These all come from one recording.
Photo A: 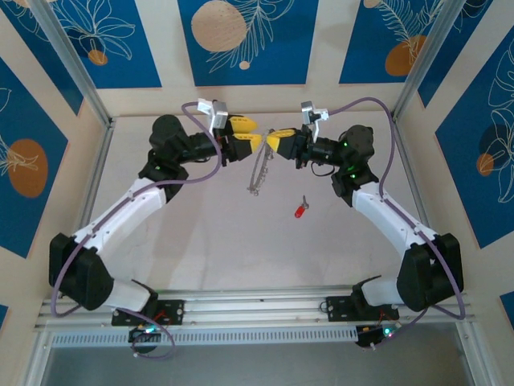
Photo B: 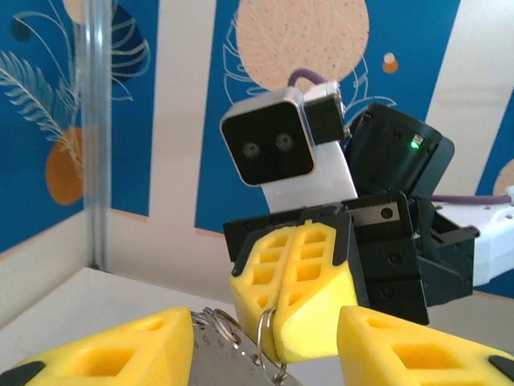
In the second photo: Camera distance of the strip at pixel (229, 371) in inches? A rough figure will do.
5in
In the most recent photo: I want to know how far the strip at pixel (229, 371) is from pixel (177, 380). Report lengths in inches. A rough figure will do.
2in
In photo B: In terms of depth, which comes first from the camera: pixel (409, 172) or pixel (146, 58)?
Pixel (409, 172)
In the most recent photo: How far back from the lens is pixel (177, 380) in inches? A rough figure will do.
3in
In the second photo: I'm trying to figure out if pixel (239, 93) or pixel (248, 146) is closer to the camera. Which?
Pixel (248, 146)
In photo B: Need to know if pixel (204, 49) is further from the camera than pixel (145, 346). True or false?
True
